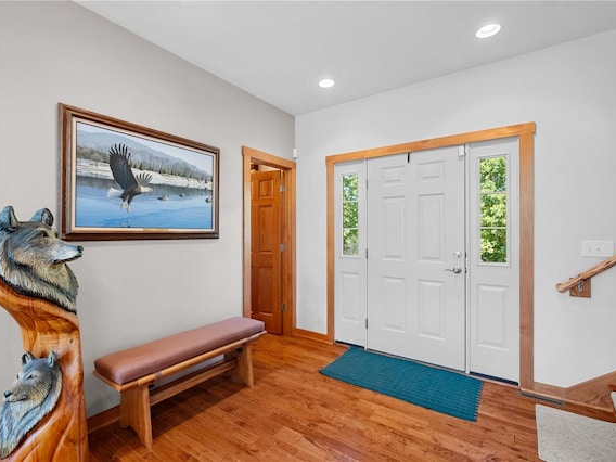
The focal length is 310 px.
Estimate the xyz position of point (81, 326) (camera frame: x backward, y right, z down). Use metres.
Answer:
(-1.93, -1.45, 0.61)

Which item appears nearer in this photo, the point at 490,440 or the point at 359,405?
the point at 490,440

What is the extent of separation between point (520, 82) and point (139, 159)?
10.2 feet

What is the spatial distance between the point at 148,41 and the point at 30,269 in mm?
1906

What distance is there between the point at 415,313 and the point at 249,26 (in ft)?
9.44

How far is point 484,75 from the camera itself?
2.75 metres

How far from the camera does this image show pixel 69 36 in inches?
74.7

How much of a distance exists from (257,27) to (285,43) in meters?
0.27

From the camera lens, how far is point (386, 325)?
3.27 metres

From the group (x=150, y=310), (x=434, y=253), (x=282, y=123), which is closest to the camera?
(x=150, y=310)

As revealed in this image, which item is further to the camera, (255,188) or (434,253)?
(255,188)

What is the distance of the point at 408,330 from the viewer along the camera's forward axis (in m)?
3.14

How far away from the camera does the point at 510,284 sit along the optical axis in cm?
266

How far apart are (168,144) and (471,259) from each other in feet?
9.16

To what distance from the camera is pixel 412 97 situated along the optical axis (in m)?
3.10

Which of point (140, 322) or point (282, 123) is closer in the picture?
point (140, 322)

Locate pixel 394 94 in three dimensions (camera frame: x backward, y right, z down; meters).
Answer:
(-3.21, 0.89, -1.41)

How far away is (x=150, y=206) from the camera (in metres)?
2.31

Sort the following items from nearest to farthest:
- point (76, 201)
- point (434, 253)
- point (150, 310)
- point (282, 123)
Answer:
point (76, 201), point (150, 310), point (434, 253), point (282, 123)

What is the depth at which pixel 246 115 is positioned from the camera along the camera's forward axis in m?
3.19

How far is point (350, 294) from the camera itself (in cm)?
350

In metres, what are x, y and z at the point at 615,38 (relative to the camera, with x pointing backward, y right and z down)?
(-2.27, 2.21, -1.39)

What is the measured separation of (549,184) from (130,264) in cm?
325
